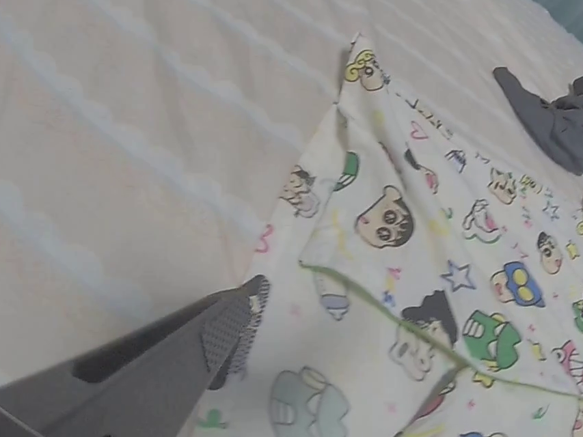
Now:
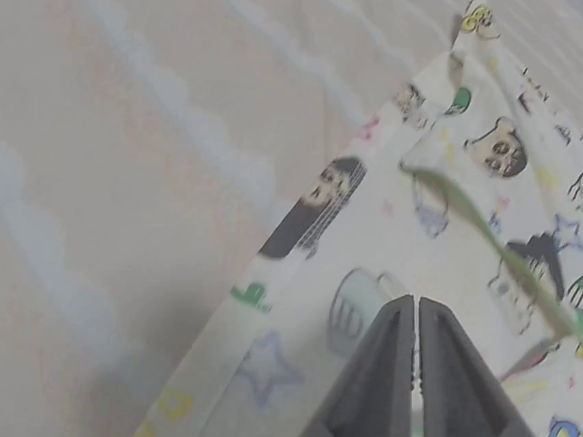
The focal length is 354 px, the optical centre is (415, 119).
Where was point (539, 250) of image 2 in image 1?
[430, 310]
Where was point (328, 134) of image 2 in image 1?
[230, 258]
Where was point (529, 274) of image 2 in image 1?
[424, 332]
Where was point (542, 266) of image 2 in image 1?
[434, 324]
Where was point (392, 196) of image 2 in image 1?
[297, 297]
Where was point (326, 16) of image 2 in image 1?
[206, 114]
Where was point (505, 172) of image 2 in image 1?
[395, 240]
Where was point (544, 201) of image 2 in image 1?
[435, 253]
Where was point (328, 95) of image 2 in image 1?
[223, 215]
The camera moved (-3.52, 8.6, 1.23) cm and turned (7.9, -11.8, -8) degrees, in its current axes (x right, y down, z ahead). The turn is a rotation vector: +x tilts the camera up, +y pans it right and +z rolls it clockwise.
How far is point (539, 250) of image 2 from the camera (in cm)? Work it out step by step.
Same point in image 1: (430, 310)
Lens distortion: too large to triangulate
Depth ≈ 18.4 cm
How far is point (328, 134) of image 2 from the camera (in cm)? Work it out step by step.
Same point in image 1: (230, 258)
Lens distortion: too large to triangulate
Depth ≈ 17.7 cm
